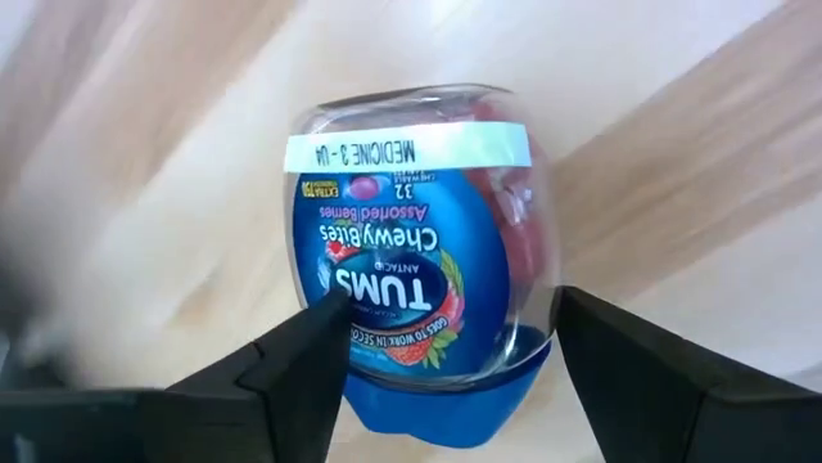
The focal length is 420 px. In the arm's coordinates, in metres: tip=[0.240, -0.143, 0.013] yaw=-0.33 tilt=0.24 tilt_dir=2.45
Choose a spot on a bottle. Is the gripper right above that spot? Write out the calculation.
Bottle: pixel (420, 230)
Spot straight below the gripper: (453, 308)
Offset right in the image ≈ -0.005 m
Offset up in the image ≈ 0.024 m
Image right, in the arm's axes = (cos(yaw), sin(yaw)) = (cos(-0.33), sin(-0.33)) = (0.946, -0.324)
Image up, in the arm's axes = (-sin(yaw), cos(yaw)) = (0.324, 0.946)
Move = offset right · image right + offset up · image up = -0.005 · (0.946, -0.324) + 0.024 · (0.324, 0.946) = (0.003, 0.024) m
New position = tip + move = (0.240, -0.143) + (0.003, 0.024) = (0.243, -0.119) m
Distance to move = √(0.003² + 0.024²) = 0.024 m
Lined up (within 0.02 m)? 0.024 ≥ 0.02, so no
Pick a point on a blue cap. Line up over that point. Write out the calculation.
Blue cap: pixel (455, 419)
Spot straight below the gripper: (453, 308)
Offset right in the image ≈ 0.004 m
Offset up in the image ≈ -0.023 m
Image right, in the arm's axes = (cos(yaw), sin(yaw)) = (cos(-0.33), sin(-0.33)) = (0.946, -0.324)
Image up, in the arm's axes = (-sin(yaw), cos(yaw)) = (0.324, 0.946)
Move = offset right · image right + offset up · image up = 0.004 · (0.946, -0.324) + (-0.023) · (0.324, 0.946) = (-0.004, -0.023) m
New position = tip + move = (0.240, -0.143) + (-0.004, -0.023) = (0.236, -0.166) m
Distance to move = √((-0.004)² + (-0.023)²) = 0.023 m
Lined up before moving (within 0.02 m)? 0.023 ≥ 0.02, so no
